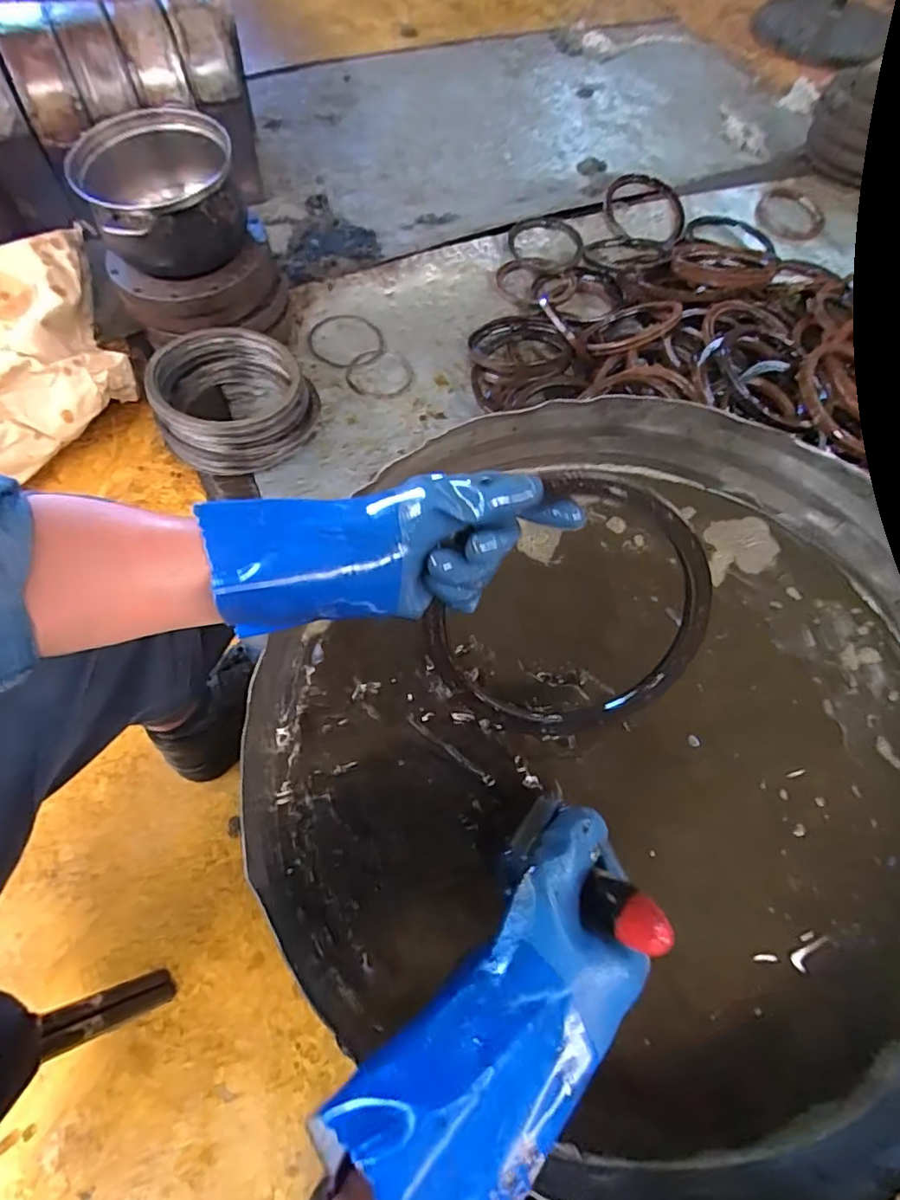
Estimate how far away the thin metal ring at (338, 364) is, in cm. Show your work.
Opposite edges: (306, 342), (385, 342)
Actual size ≈ 14.3 cm
Size in the image = 385 − 306 = 79 px
Focal length ≈ 590 px
Distance = focal length × actual size ÷ size in the image = 590 × 14.3 ÷ 79 = 106.8 cm
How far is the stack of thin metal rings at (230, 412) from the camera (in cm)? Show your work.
Opposite edges: (147, 402), (319, 402)
Actual size ≈ 26.5 cm
Size in the image = 319 − 147 = 172 px
Distance = focal length × actual size ÷ size in the image = 590 × 26.5 ÷ 172 = 90.9 cm
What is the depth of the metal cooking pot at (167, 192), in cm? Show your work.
Opposite edges: (72, 192), (240, 193)
Actual size ≈ 25.9 cm
Size in the image = √((240 − 72)² + (193 − 192)²) = 168 px
Distance = focal length × actual size ÷ size in the image = 590 × 25.9 ÷ 168 = 91.0 cm
